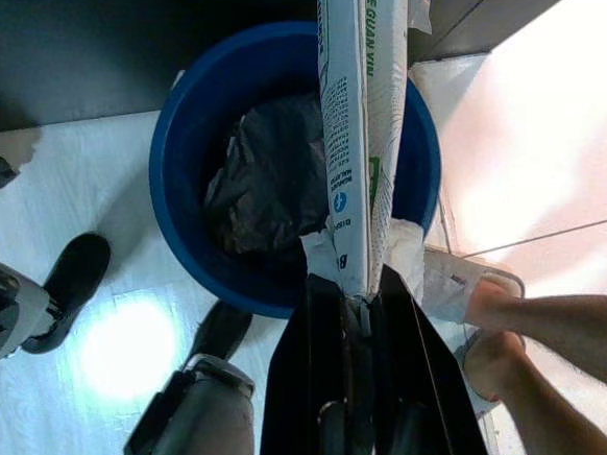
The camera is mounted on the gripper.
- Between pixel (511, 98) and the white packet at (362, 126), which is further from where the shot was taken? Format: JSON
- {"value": "pixel (511, 98)"}
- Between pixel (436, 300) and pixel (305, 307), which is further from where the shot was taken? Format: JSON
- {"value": "pixel (436, 300)"}
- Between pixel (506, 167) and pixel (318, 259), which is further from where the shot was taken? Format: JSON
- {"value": "pixel (506, 167)"}
